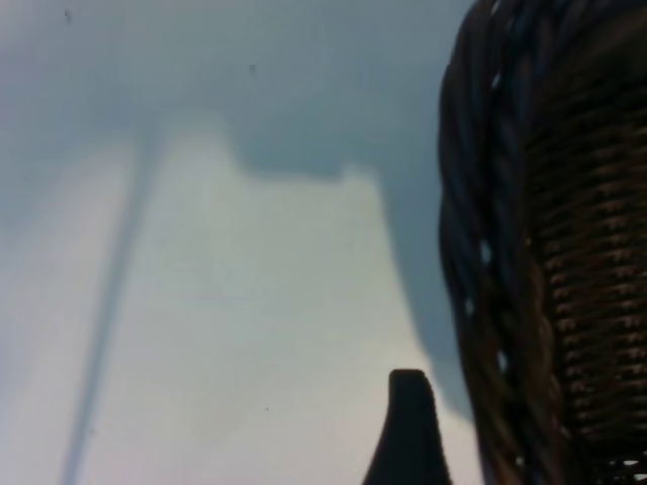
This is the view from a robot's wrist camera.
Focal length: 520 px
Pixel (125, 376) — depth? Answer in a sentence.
Pixel (125, 376) has a depth from the camera of 23 cm.
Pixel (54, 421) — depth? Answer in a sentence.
Pixel (54, 421) has a depth from the camera of 24 cm.
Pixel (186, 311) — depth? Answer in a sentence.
Pixel (186, 311) has a depth from the camera of 23 cm.
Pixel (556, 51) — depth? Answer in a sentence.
Pixel (556, 51) has a depth from the camera of 19 cm.
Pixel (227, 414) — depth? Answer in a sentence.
Pixel (227, 414) has a depth from the camera of 23 cm.
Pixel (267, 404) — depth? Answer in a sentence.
Pixel (267, 404) has a depth from the camera of 23 cm.
